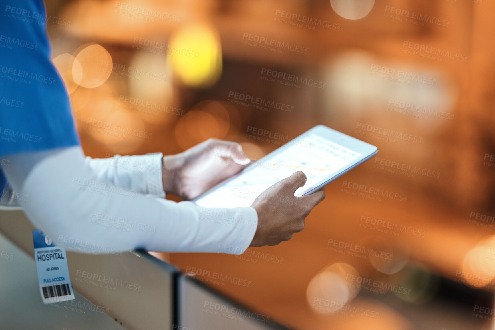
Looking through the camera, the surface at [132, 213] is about fifty centimetres away.
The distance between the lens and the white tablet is sixty-six centimetres.
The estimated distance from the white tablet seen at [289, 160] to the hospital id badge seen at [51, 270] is thirty centimetres.
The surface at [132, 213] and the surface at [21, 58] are seventeen centimetres apart.
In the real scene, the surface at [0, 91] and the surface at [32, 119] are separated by three centimetres, point to point.
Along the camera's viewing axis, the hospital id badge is fifty-five centimetres out.
